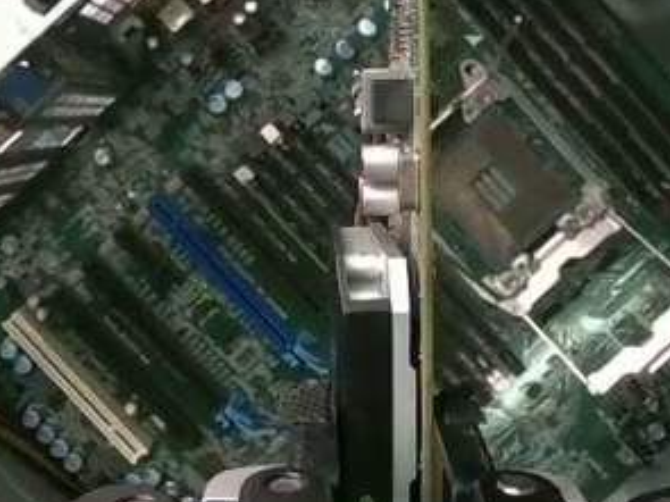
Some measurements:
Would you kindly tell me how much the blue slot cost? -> The photo can't show its price.
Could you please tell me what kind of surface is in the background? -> A green circuit board.
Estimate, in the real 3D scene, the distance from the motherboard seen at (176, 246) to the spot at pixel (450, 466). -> 29.4 centimetres
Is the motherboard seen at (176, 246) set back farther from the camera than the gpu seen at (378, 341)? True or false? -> True
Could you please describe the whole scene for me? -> A circuit card is seen edge-on in the middle of the view, apparently held by a gripper whose parts show at the bottom. Behind it is a green computer motherboard with a long blue slot and a cream-coloured slot to the left, and a square socket area with a metal frame to the right. Many small components, including silvery cylindrical ones, are scattered across the board.
